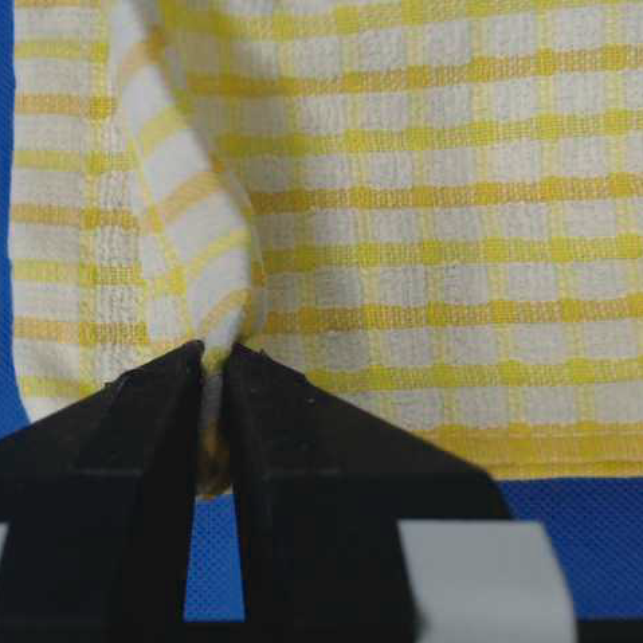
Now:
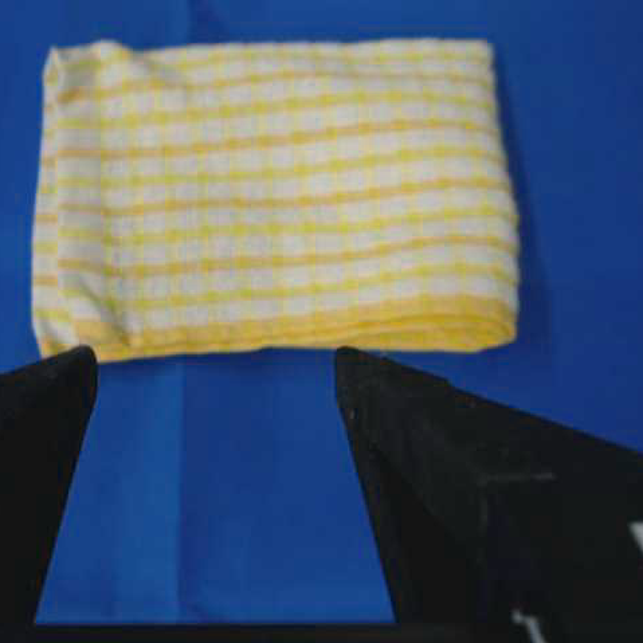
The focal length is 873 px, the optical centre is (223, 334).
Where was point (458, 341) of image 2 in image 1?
out of view
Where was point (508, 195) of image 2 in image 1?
out of view
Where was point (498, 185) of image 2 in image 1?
out of view
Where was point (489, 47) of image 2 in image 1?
out of view
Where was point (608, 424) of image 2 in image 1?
out of view
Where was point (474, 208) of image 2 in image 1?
out of view
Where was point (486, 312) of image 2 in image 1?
out of view
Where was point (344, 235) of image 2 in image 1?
[552, 276]
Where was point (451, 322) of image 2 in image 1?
out of view
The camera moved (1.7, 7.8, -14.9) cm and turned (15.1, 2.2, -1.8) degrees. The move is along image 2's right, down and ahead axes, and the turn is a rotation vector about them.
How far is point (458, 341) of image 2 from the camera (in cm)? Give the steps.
In image 1: out of view, so can't triangulate
Depth by eye ≈ 32.2 cm
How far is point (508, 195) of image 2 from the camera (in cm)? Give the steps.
In image 1: out of view, so can't triangulate
Depth by eye ≈ 33.5 cm
